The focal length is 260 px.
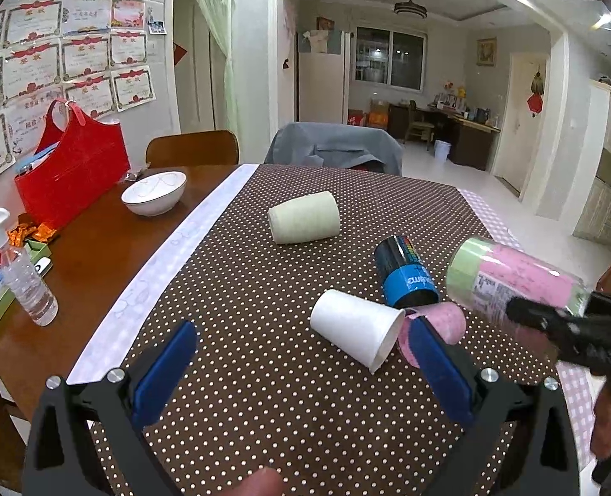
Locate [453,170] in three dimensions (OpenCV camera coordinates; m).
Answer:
(2.003, -1.046, 2.952)

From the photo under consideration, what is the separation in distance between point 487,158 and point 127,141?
170.08 inches

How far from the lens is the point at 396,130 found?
13.090 ft

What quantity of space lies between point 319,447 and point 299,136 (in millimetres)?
944

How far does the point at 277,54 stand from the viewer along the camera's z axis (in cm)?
177.8

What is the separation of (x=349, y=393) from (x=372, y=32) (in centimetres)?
523.0

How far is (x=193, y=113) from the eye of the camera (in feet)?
6.300

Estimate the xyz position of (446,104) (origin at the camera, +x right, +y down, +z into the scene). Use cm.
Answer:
(265.2, -268.4, 375.6)

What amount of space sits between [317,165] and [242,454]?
0.863 meters

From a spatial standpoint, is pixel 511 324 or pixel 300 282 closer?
pixel 511 324

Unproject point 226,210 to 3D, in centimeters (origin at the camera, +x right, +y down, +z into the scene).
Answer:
(-16.9, -8.0, 52.7)

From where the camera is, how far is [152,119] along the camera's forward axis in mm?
1053

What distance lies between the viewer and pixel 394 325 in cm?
26.6

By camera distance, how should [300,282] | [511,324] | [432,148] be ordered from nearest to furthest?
[511,324] < [300,282] < [432,148]

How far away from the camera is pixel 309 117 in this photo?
345.1 cm

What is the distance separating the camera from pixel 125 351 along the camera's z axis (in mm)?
250

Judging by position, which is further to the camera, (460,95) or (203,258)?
(460,95)

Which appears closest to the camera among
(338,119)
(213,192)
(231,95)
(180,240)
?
(180,240)

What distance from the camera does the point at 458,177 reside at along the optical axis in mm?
2759

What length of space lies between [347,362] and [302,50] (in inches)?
152.06

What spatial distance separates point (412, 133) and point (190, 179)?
4246 mm

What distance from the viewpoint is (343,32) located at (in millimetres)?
2582

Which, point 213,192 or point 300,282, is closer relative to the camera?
point 300,282
